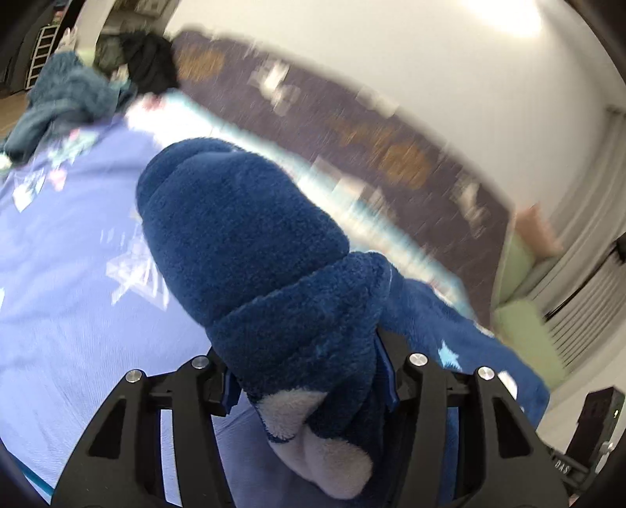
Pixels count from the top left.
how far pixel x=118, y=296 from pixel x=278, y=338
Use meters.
0.192 m
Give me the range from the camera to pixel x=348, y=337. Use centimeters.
8.0 cm
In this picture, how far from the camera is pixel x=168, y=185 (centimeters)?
7.5 cm
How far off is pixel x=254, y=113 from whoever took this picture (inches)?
29.5 in
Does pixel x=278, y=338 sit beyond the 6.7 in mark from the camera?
No
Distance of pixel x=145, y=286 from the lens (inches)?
7.6 in
